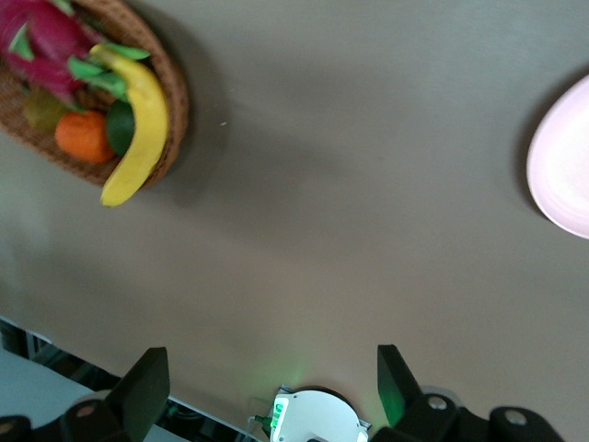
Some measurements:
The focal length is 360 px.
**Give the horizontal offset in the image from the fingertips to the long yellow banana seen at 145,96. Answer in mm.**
left 152

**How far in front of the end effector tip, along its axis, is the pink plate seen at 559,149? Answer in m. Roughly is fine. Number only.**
0.23

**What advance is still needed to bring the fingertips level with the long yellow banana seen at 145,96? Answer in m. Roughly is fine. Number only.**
0.25

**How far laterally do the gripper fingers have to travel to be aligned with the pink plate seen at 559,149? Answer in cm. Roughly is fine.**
right 30

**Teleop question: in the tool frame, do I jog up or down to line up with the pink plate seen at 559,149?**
up

